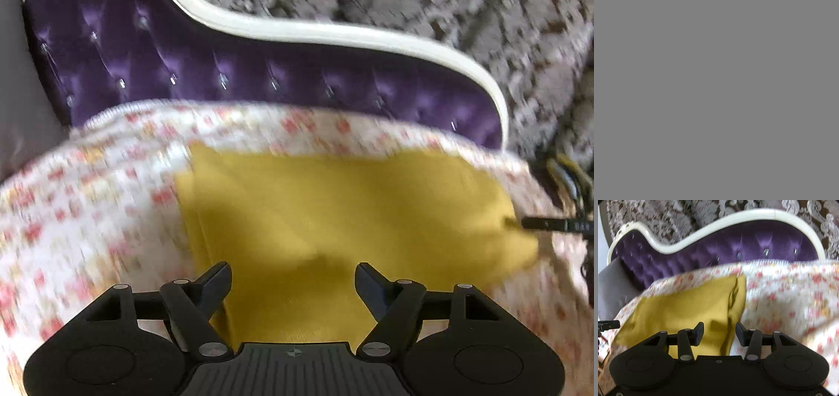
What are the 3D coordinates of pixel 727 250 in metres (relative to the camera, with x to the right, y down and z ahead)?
(0.027, -0.170, 0.368)

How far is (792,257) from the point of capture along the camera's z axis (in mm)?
283

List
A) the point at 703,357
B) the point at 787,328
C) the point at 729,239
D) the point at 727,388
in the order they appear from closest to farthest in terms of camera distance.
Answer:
the point at 727,388 → the point at 703,357 → the point at 787,328 → the point at 729,239

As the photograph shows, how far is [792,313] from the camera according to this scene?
0.170m

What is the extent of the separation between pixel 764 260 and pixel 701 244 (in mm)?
254

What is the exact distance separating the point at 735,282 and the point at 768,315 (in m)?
0.115

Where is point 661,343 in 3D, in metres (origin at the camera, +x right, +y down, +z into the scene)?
(-0.042, 0.032, 0.068)

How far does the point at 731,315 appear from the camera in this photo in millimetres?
186

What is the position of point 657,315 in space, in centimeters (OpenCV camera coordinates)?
(-18.1, 4.8, 28.5)

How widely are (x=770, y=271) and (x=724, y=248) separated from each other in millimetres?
181

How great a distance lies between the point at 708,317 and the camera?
0.658 feet

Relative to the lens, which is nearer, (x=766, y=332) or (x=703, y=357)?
(x=703, y=357)

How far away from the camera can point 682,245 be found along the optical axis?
47.2 centimetres

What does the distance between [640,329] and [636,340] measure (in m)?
0.038

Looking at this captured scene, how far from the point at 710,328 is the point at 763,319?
0.093m

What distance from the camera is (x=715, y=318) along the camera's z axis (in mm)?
192

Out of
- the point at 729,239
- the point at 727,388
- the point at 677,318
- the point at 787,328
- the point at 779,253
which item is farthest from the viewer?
the point at 729,239

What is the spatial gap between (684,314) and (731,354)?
148 mm

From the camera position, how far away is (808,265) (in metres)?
0.249

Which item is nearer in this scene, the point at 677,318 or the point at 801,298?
the point at 801,298

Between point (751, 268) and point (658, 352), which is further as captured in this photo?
point (751, 268)

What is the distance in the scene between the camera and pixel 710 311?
0.673 feet

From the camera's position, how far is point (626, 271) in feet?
1.814
